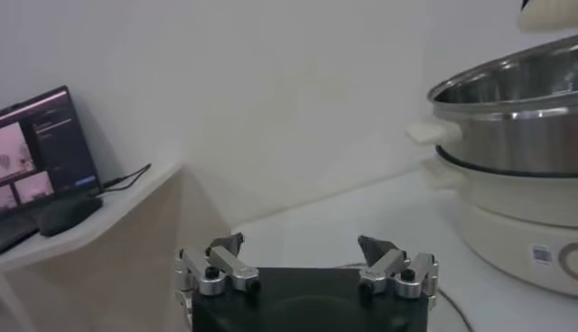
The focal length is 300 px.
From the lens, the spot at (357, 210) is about 62 centimetres away.
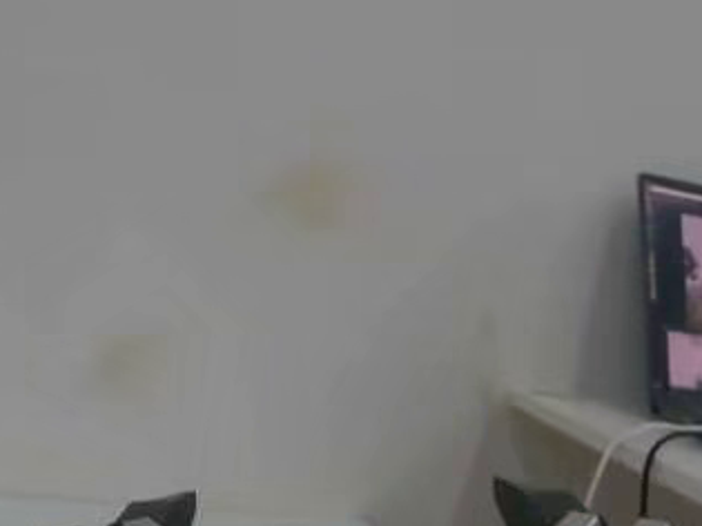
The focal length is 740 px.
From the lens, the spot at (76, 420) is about 68 centimetres away.
